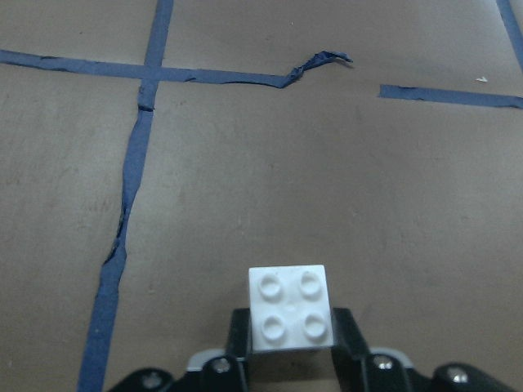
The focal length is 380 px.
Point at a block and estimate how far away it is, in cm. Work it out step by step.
Pixel: (289, 296)
Edge pixels: (288, 266), (293, 349)
Span in the image = √((293 - 288)² + (349 - 266)²) = 83 px
Real span ≈ 3.1 cm
Depth = focal length × real span / span in the image = 380 × 3.1 / 83 = 14.2 cm
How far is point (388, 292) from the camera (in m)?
0.18
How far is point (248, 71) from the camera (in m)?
0.23
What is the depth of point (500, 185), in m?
0.21
